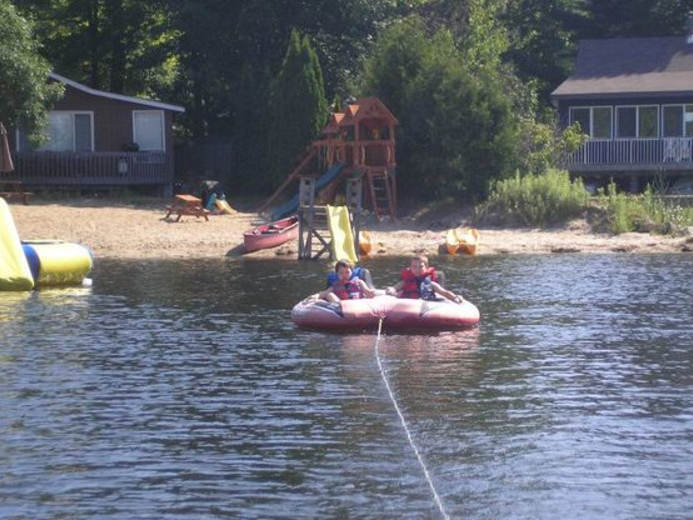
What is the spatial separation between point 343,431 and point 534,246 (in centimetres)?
2271

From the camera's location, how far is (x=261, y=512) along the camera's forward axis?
13265 mm

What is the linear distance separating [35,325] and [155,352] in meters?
3.75

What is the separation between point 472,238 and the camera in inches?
1491

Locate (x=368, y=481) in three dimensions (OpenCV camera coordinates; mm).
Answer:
(210, 2115, 14335)

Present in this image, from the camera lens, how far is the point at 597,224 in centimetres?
4082

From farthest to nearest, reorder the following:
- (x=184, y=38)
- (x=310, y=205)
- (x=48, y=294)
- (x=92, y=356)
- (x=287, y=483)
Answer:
(x=184, y=38)
(x=310, y=205)
(x=48, y=294)
(x=92, y=356)
(x=287, y=483)

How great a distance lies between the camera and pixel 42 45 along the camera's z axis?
4815 cm

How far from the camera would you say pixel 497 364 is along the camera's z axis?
68.7ft

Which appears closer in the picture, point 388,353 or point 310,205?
point 388,353

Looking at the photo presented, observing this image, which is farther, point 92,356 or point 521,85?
point 521,85

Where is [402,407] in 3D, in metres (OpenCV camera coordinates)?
(0.67, 1.75, 17.85)

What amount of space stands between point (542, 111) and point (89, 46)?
1697 centimetres

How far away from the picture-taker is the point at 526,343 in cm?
2287

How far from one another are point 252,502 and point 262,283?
17855 mm

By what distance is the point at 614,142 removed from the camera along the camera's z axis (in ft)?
159

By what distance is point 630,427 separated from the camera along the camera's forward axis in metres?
16.7

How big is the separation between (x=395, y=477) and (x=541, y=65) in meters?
45.4

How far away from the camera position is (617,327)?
968 inches

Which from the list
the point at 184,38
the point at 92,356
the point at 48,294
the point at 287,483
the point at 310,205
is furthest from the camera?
the point at 184,38

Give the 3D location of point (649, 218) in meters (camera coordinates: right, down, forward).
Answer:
(8.25, -1.13, 40.84)

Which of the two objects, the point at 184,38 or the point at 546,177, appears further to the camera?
the point at 184,38

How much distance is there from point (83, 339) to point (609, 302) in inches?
394
